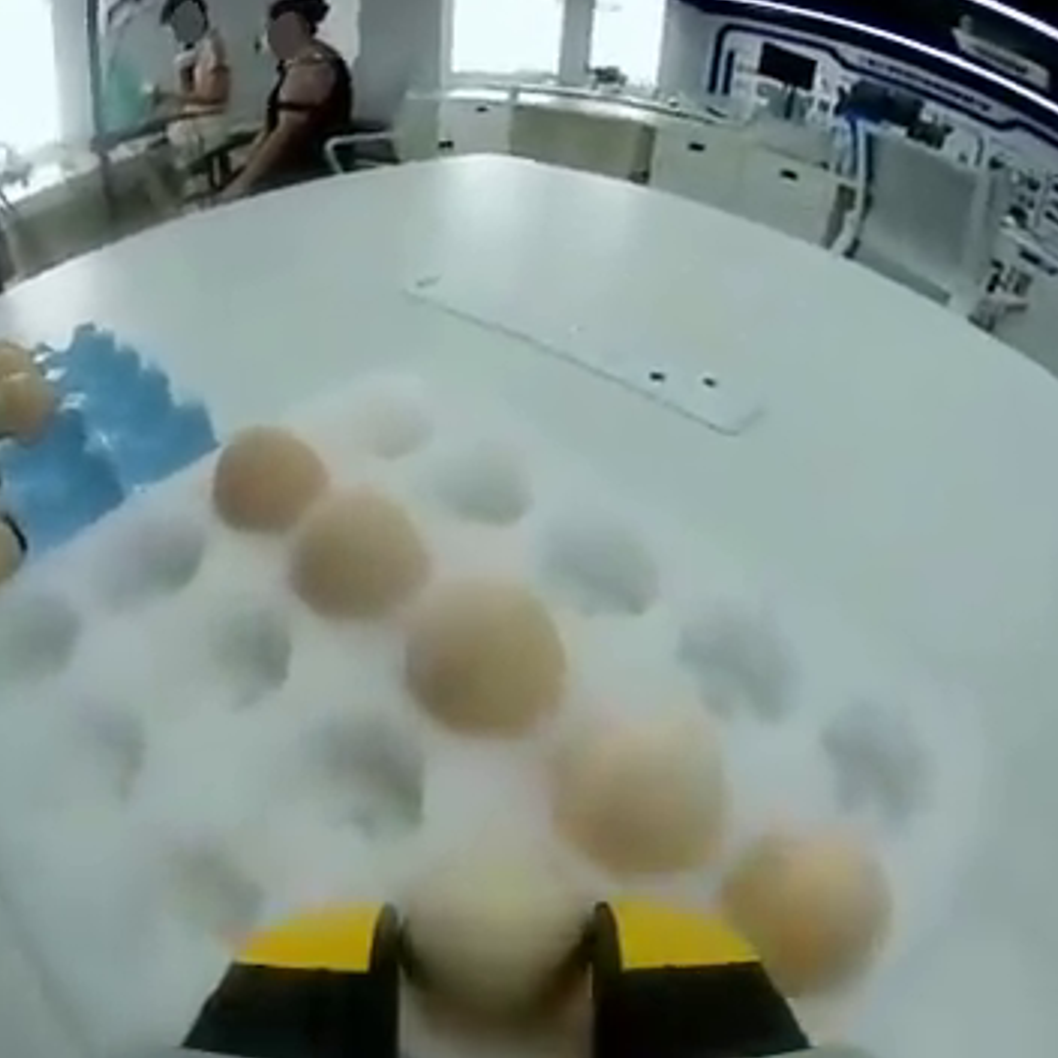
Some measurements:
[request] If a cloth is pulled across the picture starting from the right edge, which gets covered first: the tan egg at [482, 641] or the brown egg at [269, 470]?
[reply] the tan egg
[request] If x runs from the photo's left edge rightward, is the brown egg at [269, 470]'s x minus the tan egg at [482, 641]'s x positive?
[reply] no
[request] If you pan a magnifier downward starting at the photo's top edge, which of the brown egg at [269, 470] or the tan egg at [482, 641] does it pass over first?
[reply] the brown egg
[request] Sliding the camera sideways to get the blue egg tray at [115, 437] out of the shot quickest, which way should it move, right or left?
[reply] right
